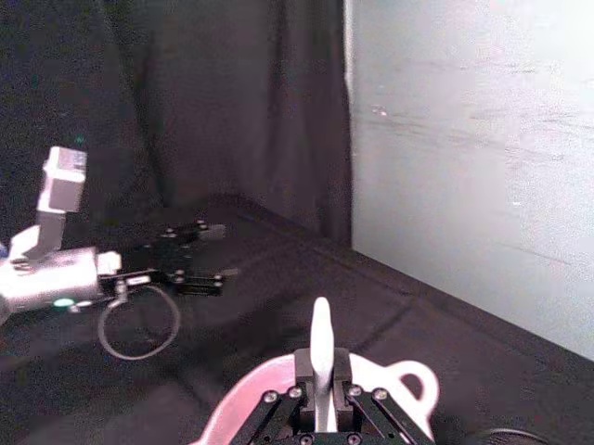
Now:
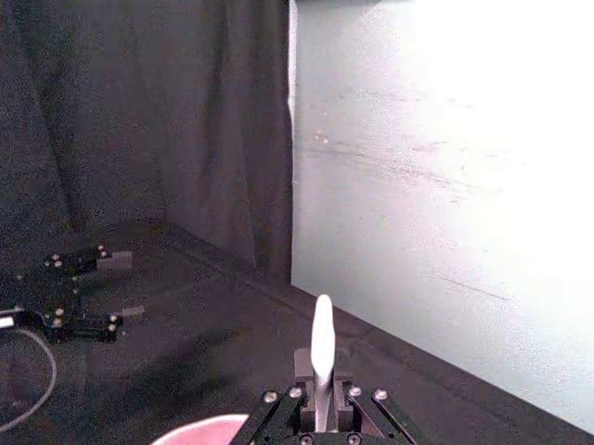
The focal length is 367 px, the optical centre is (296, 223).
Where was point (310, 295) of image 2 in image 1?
[371, 259]
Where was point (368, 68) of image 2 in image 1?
[423, 39]
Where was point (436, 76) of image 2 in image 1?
[494, 43]
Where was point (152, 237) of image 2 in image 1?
[229, 211]
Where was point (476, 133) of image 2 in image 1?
[536, 98]
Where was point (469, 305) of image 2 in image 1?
[527, 268]
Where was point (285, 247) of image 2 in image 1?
[347, 216]
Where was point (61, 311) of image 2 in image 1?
[181, 271]
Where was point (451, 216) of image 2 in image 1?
[509, 182]
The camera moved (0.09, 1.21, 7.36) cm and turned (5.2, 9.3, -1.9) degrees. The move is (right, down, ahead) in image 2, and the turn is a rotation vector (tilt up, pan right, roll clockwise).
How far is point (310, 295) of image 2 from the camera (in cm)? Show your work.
Match in image 1: (371, 259)
Lens distortion: small
With the camera's turn undone = (371, 259) rotated by (-5.2, -9.3, 1.9) degrees = (309, 294)
Shift in x = 309 - 310 = -1 px, too small to triangulate
Depth: about 55.4 cm
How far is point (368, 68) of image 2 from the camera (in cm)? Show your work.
Match in image 1: (423, 39)
Lens distortion: small
With the camera's turn undone = (423, 39) rotated by (-5.2, -9.3, 1.9) degrees = (361, 88)
Shift in y = 88 - 68 = 20 px
Pixels from centre = 88 - 223 = -135 px
Depth = (focal length * move down - pixels from centre * move ahead) / shift = (367 * 1.21 - (-135) * 7.36) / 20 = (444.07 - (-993.6)) / 20 = 1437.67 / 20 = 71.9 cm
